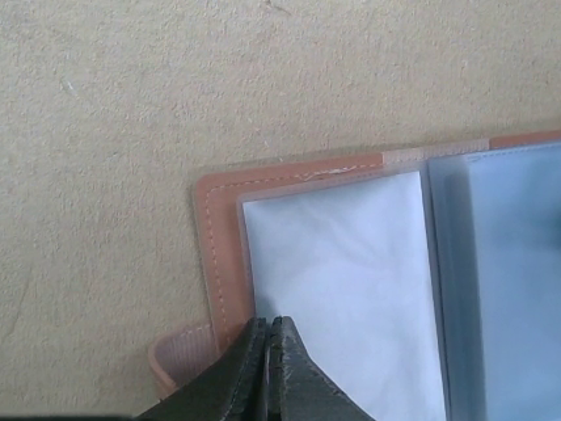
true distance point (304,232) to point (488,60):
88 millimeters
lens-to-point (223,126) distance:
150 millimeters
point (328,184) camera range:
159 millimeters
point (488,60) z distance from camera:
173 millimeters
nearer to lens (point (13,3) / point (505,84)):
point (13,3)
distance from camera to point (544,218):
159 millimeters
point (13,3) distance from point (328,184):
97 millimeters
viewer distance to point (304,232):
153 millimeters
